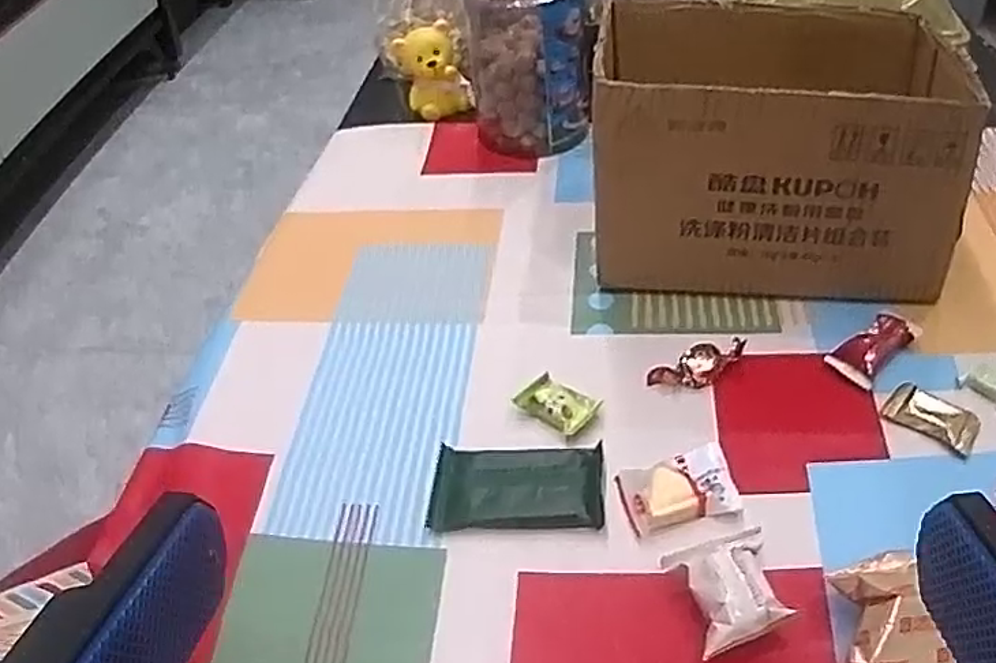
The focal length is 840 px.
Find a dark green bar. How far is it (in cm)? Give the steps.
Location: (515, 487)
Edge pixels: (430, 488), (605, 490)
Size in pixels = sqrt((605 - 430)^2 + (490 - 488)^2) = 175 px
Actual size: about 9.2 cm
Distance from the camera = focal length * actual size / size in pixels = 840 * 9.2 / 175 = 44.2 cm
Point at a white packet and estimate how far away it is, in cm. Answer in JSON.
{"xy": [729, 590], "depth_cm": 35.1}
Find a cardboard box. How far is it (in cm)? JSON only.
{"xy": [781, 167], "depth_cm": 47.7}
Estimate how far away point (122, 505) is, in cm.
42.8
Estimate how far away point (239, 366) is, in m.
0.51
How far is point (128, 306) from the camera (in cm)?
119.9
